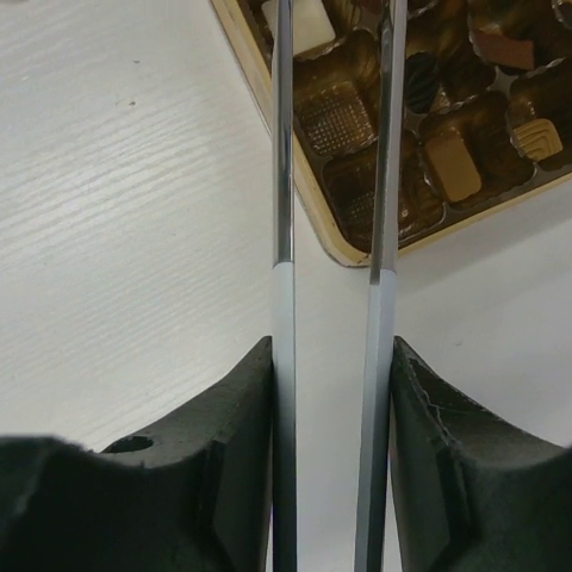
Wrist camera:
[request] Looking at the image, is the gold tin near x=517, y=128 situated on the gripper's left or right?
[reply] Right, as far as I can tell.
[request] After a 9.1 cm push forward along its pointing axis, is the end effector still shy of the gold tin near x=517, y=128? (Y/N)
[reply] Y.
